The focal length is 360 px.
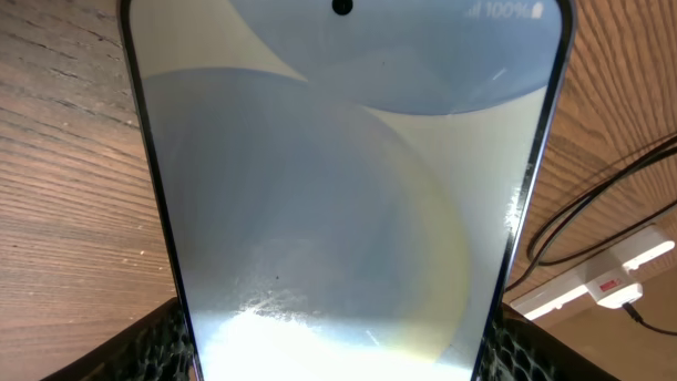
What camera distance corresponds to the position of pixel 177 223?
76 mm

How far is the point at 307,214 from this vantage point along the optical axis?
0.241 feet

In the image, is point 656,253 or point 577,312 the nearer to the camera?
point 656,253

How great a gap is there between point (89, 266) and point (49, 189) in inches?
2.41

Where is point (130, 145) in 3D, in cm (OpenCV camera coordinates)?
(-8.0, -1.7, 13.9)

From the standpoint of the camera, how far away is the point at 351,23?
59 millimetres

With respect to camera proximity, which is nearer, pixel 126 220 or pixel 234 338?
pixel 234 338

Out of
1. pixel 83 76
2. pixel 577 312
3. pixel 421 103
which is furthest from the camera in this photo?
pixel 577 312

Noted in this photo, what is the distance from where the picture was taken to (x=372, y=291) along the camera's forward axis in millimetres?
81

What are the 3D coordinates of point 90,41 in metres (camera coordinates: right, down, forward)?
(-0.074, -0.045, 0.108)

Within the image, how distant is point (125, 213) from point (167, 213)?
0.364 feet

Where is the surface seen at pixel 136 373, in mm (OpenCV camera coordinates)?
(-39, 35, 69)

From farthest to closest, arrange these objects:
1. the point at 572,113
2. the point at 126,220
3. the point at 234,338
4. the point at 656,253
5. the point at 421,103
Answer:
the point at 656,253 > the point at 572,113 > the point at 126,220 > the point at 234,338 > the point at 421,103

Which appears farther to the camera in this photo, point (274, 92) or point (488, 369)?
point (488, 369)

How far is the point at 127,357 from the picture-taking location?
0.066m

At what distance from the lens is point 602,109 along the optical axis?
20.9 cm

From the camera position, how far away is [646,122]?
0.234 meters

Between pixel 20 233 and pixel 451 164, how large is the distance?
0.185 m

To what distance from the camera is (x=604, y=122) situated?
22.0cm

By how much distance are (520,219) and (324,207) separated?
40mm

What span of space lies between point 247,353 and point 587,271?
1.637ft

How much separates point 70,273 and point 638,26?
0.307 meters

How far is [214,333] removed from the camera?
88 millimetres
